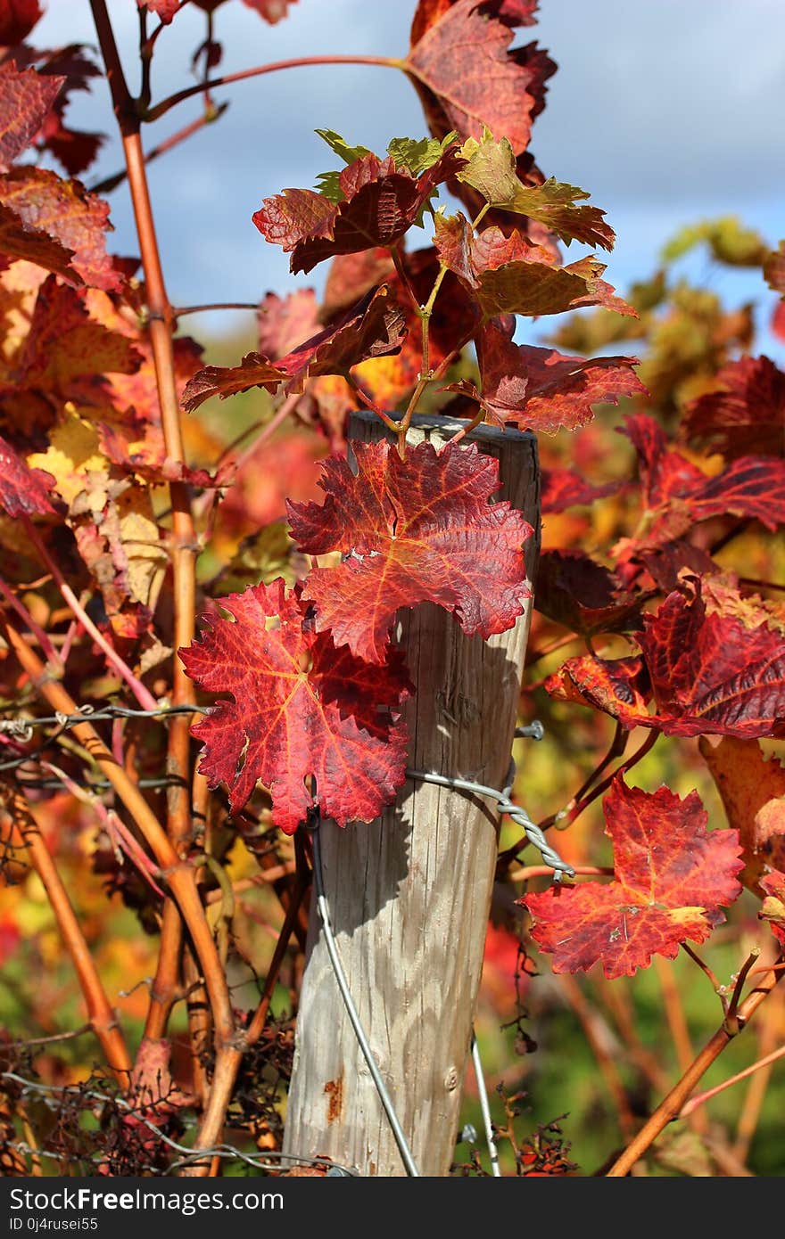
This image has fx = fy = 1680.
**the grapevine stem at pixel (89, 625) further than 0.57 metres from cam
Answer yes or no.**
Yes

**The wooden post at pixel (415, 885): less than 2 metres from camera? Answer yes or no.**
Yes

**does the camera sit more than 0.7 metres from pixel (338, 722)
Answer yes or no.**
Yes

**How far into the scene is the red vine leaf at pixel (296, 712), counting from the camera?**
0.857 metres

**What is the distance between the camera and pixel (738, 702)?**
0.925 metres

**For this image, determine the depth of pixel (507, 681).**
0.914 metres

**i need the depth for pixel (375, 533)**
0.829 metres

